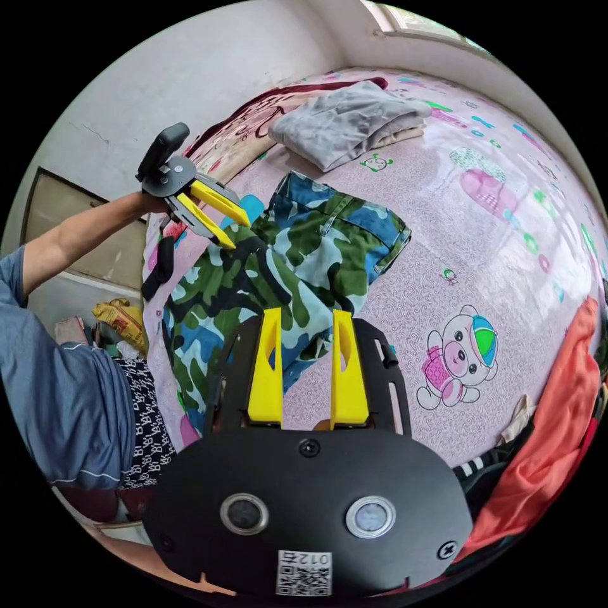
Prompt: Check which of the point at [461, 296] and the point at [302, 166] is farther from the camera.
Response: The point at [302, 166]

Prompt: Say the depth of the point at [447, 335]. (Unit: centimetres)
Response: Around 22.5 centimetres

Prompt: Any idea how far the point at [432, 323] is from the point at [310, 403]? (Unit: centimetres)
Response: Around 23.9 centimetres

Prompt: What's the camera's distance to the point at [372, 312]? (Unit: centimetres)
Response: Around 27.7 centimetres

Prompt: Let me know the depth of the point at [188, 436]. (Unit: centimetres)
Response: Around 37.6 centimetres

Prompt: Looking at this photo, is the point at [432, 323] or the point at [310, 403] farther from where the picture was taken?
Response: The point at [310, 403]

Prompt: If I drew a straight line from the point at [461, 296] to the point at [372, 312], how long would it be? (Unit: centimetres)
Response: Around 15.8 centimetres

